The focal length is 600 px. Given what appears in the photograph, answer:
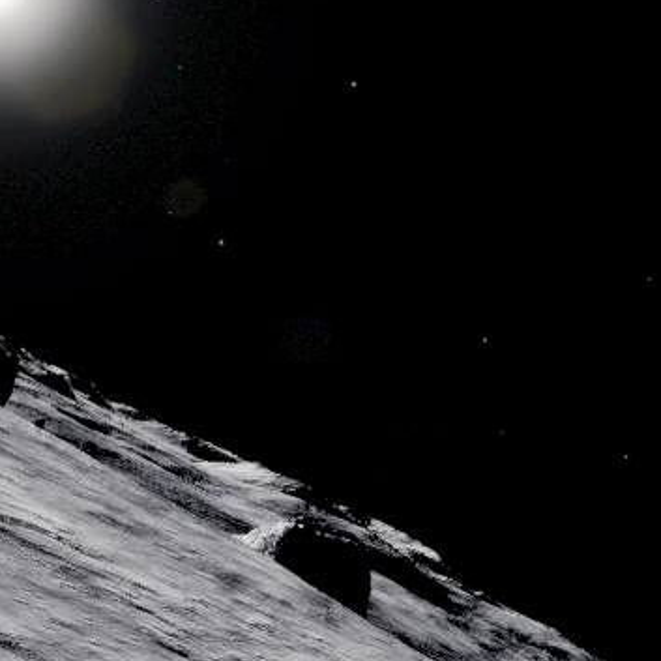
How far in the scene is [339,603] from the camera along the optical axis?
2170 inches

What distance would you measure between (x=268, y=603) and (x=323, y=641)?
3770 mm

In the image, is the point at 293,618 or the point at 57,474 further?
the point at 57,474

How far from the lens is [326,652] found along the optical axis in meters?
30.1

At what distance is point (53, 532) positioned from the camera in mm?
22160

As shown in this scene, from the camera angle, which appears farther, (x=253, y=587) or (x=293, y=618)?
(x=253, y=587)

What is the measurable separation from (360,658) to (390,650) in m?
9.04

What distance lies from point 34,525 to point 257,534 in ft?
159

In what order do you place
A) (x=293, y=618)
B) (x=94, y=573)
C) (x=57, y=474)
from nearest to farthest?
(x=94, y=573) → (x=293, y=618) → (x=57, y=474)

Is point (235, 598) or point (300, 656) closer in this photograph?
point (300, 656)

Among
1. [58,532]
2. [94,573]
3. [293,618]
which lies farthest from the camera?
[293,618]

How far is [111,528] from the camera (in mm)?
30342

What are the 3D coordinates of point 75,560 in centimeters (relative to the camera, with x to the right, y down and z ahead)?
(-870, 766, 2003)

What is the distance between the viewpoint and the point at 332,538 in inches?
2674

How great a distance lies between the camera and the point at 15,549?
1724 centimetres

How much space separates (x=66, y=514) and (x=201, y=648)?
12.3m

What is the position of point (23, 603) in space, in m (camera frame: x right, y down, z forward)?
(-7.06, 6.15, 13.46)

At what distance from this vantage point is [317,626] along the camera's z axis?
36.3m

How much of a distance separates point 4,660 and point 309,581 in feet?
176

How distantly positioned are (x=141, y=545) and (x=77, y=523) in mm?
4670

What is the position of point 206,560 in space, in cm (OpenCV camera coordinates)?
(-791, 1380, 3760)

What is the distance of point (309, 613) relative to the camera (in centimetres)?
3933

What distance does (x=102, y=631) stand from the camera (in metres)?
14.8
